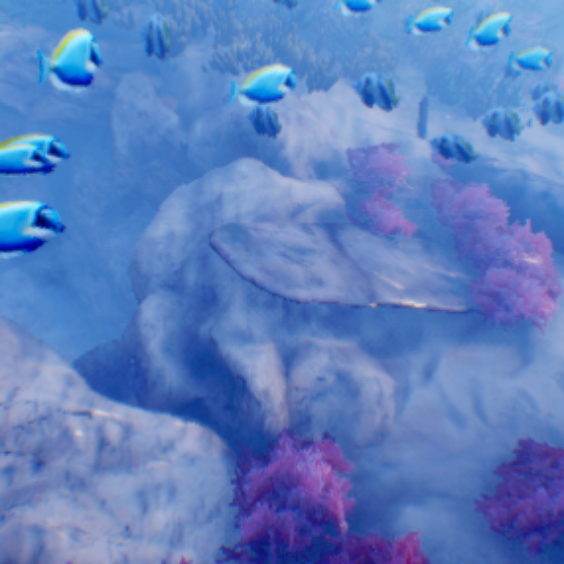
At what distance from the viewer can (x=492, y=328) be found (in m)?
8.77

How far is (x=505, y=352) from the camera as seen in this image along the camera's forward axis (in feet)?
27.5

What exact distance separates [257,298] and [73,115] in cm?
681

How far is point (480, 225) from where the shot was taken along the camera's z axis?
10.2 metres

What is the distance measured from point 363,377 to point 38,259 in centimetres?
1058

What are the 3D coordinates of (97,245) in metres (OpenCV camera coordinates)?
(-4.03, -0.84, 13.70)

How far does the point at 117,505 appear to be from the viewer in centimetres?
648

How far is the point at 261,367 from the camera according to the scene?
7.86m

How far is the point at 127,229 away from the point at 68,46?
368 inches

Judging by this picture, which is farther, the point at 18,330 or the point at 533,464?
the point at 18,330

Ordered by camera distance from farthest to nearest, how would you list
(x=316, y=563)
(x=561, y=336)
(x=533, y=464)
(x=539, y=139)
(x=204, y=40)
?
(x=539, y=139) → (x=204, y=40) → (x=561, y=336) → (x=533, y=464) → (x=316, y=563)

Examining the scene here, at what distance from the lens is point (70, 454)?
6970 mm

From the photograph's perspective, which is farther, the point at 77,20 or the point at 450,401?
the point at 77,20

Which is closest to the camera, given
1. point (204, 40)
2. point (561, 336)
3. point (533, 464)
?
point (533, 464)

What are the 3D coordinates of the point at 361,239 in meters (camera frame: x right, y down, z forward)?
(1.17, -0.66, 9.27)

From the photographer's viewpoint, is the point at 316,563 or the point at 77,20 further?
the point at 77,20

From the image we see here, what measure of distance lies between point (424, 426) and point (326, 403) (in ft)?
3.89

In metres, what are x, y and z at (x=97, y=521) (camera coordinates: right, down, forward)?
(-1.77, 2.25, 6.26)

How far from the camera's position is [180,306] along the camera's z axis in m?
9.11

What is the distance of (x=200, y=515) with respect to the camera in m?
6.46

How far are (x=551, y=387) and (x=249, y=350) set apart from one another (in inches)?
144

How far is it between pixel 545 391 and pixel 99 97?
32.9 ft

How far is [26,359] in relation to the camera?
7.84 meters
